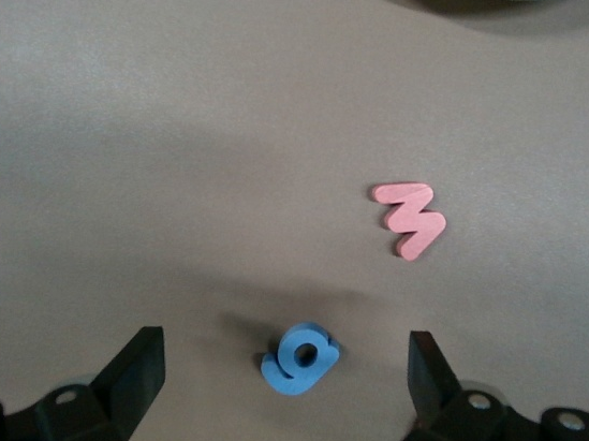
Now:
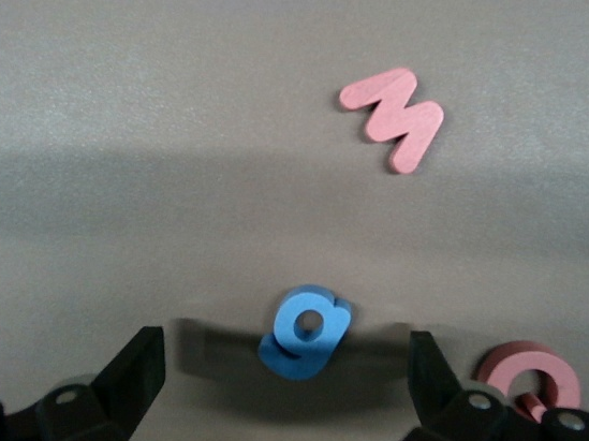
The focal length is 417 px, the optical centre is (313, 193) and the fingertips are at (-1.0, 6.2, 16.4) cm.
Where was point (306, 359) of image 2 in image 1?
[297, 380]
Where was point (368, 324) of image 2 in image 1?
[350, 363]
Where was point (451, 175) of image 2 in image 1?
[438, 268]
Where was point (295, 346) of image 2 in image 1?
[292, 369]
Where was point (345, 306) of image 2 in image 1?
[337, 346]
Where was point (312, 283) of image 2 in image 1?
[315, 323]
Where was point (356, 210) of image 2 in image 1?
[362, 276]
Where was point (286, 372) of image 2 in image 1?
[280, 387]
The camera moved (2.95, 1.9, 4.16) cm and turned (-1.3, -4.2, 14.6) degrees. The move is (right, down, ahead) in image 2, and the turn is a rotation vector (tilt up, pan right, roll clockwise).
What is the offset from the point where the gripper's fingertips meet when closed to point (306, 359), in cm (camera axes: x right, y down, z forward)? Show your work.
Match in image 1: (297, 380)
Lens distortion: small
With the camera's turn undone = (297, 380) rotated by (1.3, 4.2, -14.6) degrees = (373, 364)
Disparity in x = 373 − 306 = 67 px
Pixels from centre = 373 − 313 = 60 px
Depth = (focal length × move right − pixels from centre × move ahead) ÷ disparity = (417 × 2.95 − 60 × 4.16) ÷ 67 = (1230.15 − 249.6) ÷ 67 = 980.55 ÷ 67 = 14.6 cm
Right of the camera = (x − centre x) × depth ÷ focal length = (306 − 313) × 14.6 ÷ 417 = -0.2 cm
Down from the camera = (y − centre y) × depth ÷ focal length = (359 − 193) × 14.6 ÷ 417 = 5.8 cm
Offset = (right, down, depth) − fingertips = (-0.2, 5.8, 14.6) − (-1.0, 6.2, 16.4) = (0.8, -0.4, -1.8) cm
Between the fingers? yes
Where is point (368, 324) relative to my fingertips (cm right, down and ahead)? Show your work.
Match in image 1: (350, 363)
Lens distortion: small
With the camera's turn undone = (350, 363) rotated by (1.3, 4.2, -14.6) degrees = (421, 336)
Disparity in x = 421 − 368 = 53 px
Pixels from centre = 421 − 313 = 108 px
Depth = (focal length × move right − pixels from centre × move ahead) ÷ disparity = (417 × 2.95 − 108 × 4.16) ÷ 53 = (1230.15 − 449.28) ÷ 53 = 780.87 ÷ 53 = 14.7 cm
Right of the camera = (x − centre x) × depth ÷ focal length = (368 − 313) × 14.7 ÷ 417 = 1.9 cm
Down from the camera = (y − centre y) × depth ÷ focal length = (324 − 193) × 14.7 ÷ 417 = 4.6 cm
Offset = (right, down, depth) − fingertips = (1.9, 4.6, 14.7) − (-1.0, 6.2, 16.4) = (2.9, -1.6, -1.7) cm
Between the fingers? maybe
